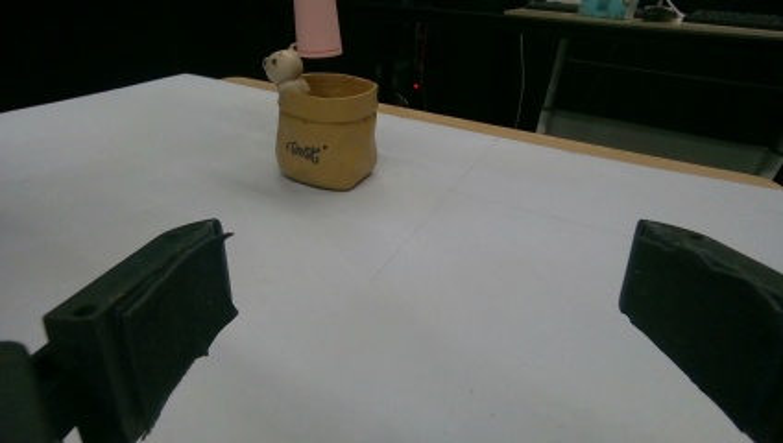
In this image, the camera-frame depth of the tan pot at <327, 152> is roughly 30.6 centimeters.
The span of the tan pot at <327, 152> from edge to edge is 7.6 centimeters.
